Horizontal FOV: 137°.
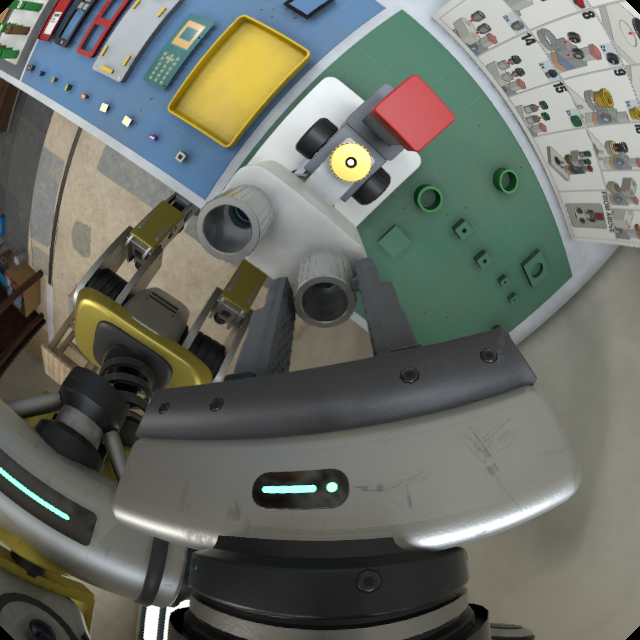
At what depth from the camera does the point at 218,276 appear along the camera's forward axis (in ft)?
4.146

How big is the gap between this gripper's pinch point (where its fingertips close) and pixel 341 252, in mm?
23

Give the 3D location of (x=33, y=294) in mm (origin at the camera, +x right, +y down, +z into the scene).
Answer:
(-2189, -195, 1181)

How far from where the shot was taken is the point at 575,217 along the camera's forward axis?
0.878 ft

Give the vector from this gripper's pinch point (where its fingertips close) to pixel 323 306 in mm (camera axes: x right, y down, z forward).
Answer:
(-1, 14, 2)

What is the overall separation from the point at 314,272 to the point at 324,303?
3.1 cm

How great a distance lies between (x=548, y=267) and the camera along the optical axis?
350 millimetres

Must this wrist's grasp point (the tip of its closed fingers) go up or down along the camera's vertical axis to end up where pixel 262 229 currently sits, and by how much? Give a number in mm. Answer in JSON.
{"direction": "up", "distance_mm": 21}

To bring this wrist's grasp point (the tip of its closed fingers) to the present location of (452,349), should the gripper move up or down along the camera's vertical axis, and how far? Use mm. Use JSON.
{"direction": "down", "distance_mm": 29}

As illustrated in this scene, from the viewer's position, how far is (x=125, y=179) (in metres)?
0.923

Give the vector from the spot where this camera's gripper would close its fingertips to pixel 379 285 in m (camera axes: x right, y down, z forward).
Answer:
(0.023, 0.006, -0.037)

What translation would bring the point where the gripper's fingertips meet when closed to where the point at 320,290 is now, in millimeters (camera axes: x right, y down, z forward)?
(-2, 3, 13)

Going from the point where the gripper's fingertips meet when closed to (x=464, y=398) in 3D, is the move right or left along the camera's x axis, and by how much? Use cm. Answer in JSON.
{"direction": "right", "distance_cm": 2.8}

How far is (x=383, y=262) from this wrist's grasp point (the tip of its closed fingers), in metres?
0.236

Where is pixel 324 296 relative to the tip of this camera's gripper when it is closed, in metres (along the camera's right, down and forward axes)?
(0.000, 0.007, 0.011)

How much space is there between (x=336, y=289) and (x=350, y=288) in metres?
0.035

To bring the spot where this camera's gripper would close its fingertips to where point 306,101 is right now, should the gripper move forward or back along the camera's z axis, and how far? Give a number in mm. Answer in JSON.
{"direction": "forward", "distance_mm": 69}

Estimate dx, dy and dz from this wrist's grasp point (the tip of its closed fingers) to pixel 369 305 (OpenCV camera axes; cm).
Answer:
(1.7, 1.5, -4.5)

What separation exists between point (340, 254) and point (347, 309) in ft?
0.120

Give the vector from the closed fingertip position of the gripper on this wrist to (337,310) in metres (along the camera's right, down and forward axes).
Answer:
(0.007, 0.016, -0.005)
